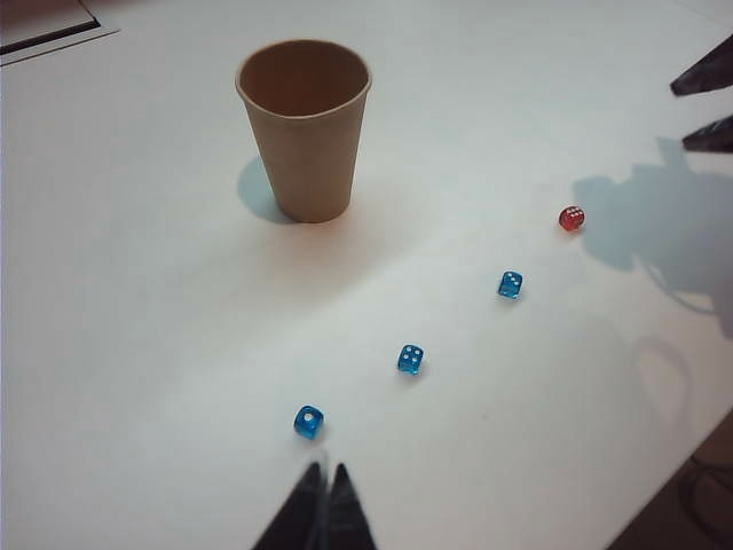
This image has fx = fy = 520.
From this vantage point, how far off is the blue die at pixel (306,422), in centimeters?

25.6 cm

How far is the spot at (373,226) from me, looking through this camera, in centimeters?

34.9 cm

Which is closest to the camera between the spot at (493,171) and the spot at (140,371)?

the spot at (140,371)

